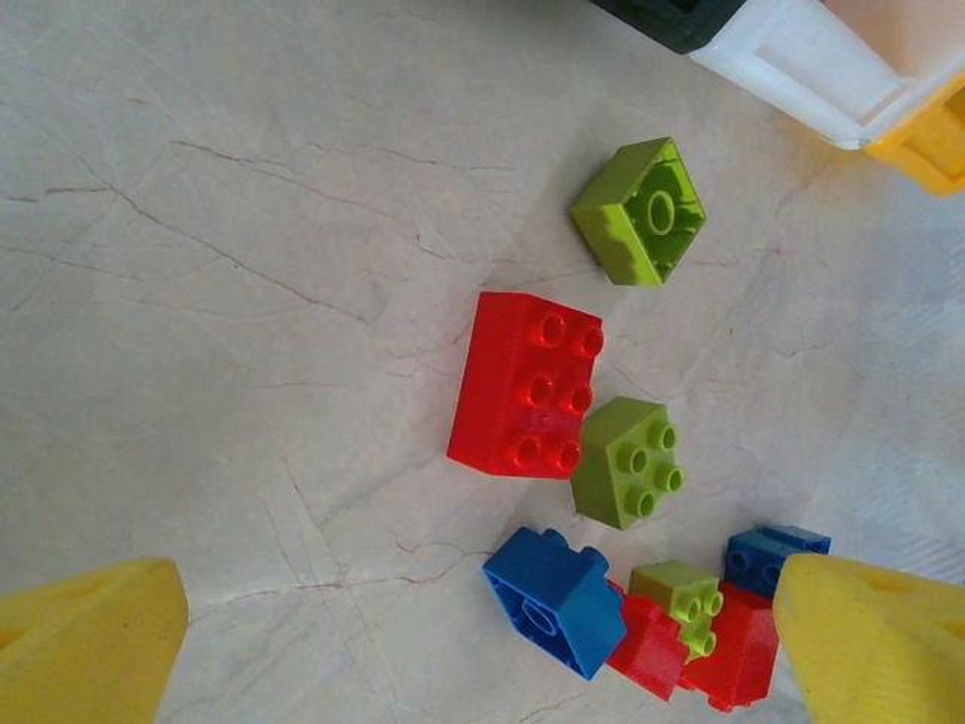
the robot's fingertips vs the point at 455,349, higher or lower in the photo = lower
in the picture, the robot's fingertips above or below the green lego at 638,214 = below
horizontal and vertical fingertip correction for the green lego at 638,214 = 5 centimetres right / 4 centimetres up
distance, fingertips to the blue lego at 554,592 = 8 centimetres
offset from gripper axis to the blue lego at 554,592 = 2 centimetres right / 5 centimetres down
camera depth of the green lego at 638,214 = 18 centimetres
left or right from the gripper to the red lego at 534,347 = right
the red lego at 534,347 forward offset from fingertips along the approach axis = 7 centimetres
